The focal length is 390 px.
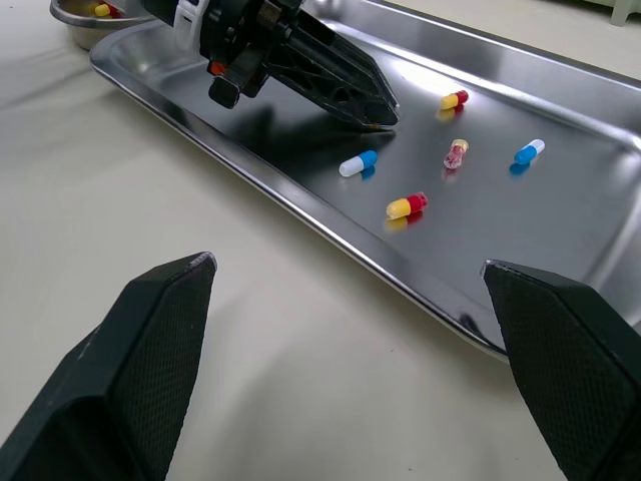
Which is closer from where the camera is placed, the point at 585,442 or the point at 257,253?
the point at 585,442

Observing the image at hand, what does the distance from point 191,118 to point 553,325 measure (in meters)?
0.167

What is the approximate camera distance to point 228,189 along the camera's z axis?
178 mm

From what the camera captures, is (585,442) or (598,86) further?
(598,86)

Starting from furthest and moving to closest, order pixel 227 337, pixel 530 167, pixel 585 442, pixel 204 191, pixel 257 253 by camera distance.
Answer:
pixel 530 167, pixel 204 191, pixel 257 253, pixel 227 337, pixel 585 442

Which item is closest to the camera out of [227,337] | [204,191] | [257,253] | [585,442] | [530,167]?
[585,442]

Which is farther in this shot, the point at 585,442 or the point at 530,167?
the point at 530,167

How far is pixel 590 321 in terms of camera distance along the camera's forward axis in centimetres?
6.5

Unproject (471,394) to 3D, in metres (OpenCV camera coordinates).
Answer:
(0.045, 0.045, 0.117)

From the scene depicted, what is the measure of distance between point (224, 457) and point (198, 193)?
0.110 metres

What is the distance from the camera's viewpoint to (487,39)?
0.809ft

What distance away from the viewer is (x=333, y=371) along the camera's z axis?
12.2cm

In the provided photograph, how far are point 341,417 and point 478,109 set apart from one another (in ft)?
0.685

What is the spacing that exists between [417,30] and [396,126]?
95 millimetres

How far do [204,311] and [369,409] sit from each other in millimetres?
57

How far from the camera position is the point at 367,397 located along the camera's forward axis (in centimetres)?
11.6

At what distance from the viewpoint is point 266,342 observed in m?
0.127

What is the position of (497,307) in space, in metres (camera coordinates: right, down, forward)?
(0.044, 0.016, 0.097)

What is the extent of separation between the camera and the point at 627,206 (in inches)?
7.37

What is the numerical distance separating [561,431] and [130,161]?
0.195 m

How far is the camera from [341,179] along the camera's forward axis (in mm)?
190

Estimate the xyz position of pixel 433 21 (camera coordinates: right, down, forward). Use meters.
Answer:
(0.076, -0.151, 0.264)

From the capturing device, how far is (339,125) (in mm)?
222
